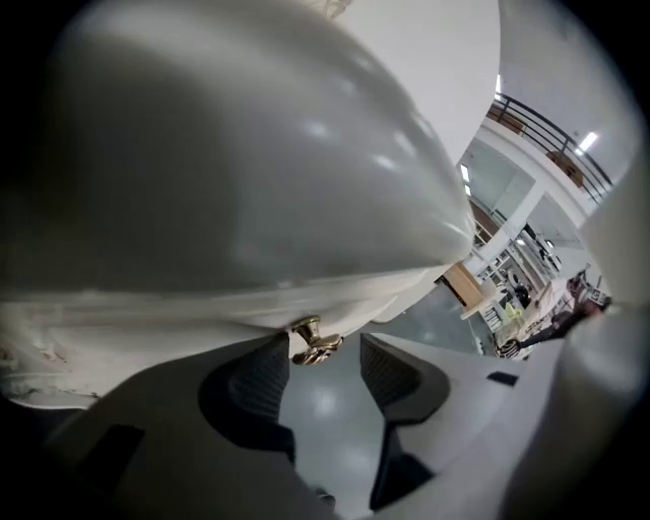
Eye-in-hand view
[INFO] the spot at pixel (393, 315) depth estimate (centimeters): 99.6
